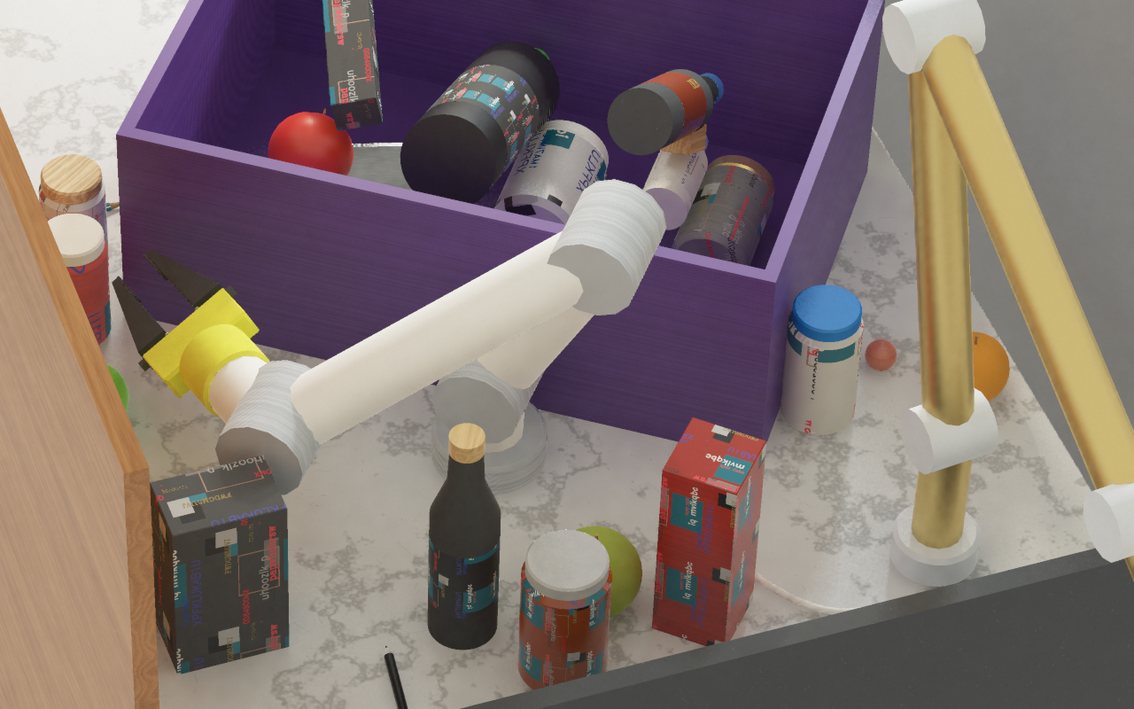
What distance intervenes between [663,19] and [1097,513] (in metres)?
0.932

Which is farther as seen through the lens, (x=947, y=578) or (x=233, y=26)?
(x=233, y=26)

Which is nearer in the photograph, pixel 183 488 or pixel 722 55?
pixel 183 488

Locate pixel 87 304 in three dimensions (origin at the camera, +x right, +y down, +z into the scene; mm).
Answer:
(-429, -45, 4261)

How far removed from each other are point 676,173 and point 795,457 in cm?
29.9

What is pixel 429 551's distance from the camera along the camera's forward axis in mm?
4013

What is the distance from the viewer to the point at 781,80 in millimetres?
4446

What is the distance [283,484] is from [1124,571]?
2.324 feet

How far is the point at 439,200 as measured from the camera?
13.583 feet

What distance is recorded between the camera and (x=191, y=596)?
13.031 ft

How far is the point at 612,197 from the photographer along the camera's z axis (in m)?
3.993

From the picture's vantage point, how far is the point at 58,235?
4237 millimetres

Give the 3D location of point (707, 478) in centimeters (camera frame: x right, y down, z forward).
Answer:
(11.6, 10.2, 394.4)

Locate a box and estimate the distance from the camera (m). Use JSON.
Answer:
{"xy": [708, 533], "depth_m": 3.979}

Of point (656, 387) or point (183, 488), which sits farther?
point (656, 387)

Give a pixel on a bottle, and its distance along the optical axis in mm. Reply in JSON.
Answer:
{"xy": [676, 183], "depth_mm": 4341}

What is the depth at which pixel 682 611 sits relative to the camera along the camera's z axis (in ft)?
13.312

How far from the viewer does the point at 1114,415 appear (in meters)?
3.694

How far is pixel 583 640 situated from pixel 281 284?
1.617 feet
